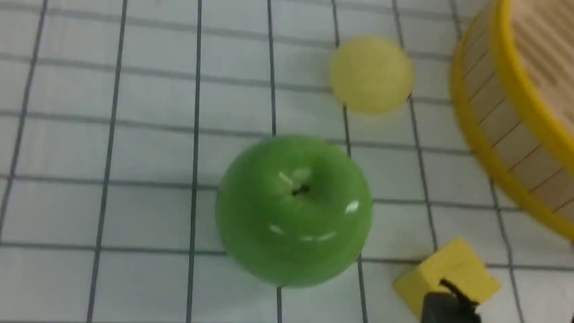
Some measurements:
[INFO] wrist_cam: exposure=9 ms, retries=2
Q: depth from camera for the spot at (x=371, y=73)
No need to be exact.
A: 15in
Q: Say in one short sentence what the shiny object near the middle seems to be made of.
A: It seems to be made of smooth, glossy plastic.
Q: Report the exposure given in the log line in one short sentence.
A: The exposure is 9 ms.
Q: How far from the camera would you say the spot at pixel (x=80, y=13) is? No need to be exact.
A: 15in
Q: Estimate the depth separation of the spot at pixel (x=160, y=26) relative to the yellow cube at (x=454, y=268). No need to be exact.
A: 3in
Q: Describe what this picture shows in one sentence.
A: A green apple-like object, a pale yellow rounded object, a yellow cube and part of a yellow-rimmed container sit on a white surface with a dark grid pattern.
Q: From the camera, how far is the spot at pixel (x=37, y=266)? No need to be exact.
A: 12in
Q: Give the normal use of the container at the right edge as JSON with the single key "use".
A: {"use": "holding or storing things"}
